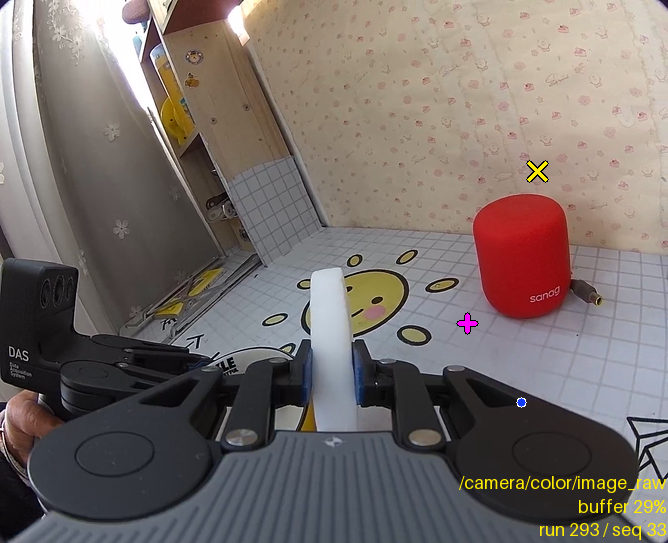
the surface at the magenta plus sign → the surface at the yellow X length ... 7 in
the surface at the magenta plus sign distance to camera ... 9 in
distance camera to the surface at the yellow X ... 10 in
